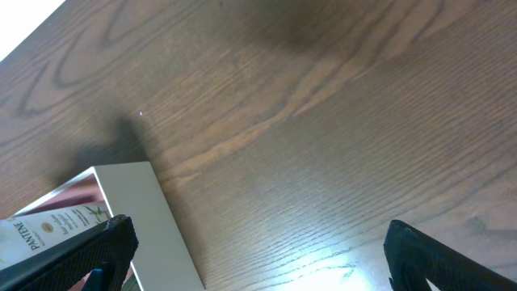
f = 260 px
sideways move to the white tube at pixel x=35, y=231 - Left by 8 inches
forward reach from the jaw tips to the white tube at pixel x=35, y=231 - 4 inches
